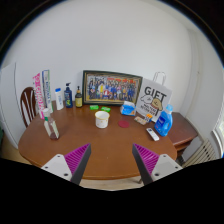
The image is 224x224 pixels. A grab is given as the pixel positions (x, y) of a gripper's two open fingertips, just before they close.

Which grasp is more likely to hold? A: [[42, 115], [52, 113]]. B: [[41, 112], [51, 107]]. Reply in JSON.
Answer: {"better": "A", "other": "misses"}

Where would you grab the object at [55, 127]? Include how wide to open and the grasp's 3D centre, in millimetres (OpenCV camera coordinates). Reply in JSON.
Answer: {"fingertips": [[41, 118], [53, 112]], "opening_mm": 83, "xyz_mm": [-342, 20, 363]}

